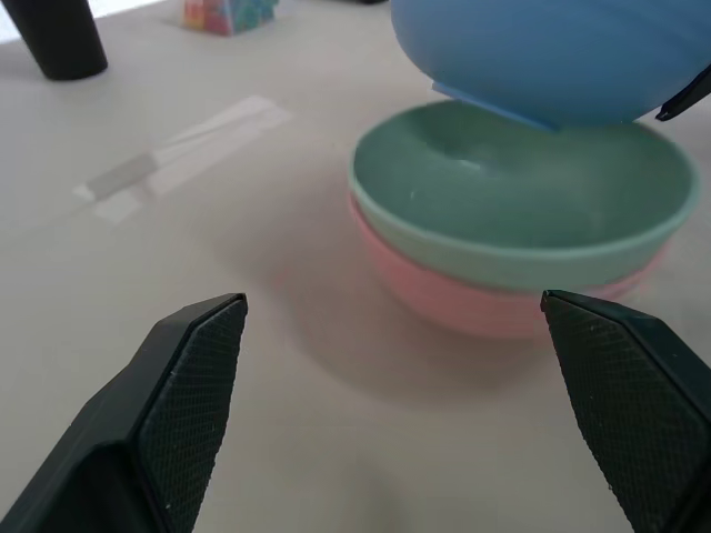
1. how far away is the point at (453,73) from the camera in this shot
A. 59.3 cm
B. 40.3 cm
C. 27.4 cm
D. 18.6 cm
D. 18.6 cm
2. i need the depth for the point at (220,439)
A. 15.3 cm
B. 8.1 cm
B. 8.1 cm
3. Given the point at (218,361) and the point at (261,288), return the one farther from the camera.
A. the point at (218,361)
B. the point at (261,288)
B. the point at (261,288)
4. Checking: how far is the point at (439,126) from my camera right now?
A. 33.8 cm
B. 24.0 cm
B. 24.0 cm
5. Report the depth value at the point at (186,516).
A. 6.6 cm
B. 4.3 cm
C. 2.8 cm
A. 6.6 cm
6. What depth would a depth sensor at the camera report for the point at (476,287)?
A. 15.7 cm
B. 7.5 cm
A. 15.7 cm
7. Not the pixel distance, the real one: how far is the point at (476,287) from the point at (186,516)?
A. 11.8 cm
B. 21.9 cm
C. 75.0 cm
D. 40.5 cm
A. 11.8 cm
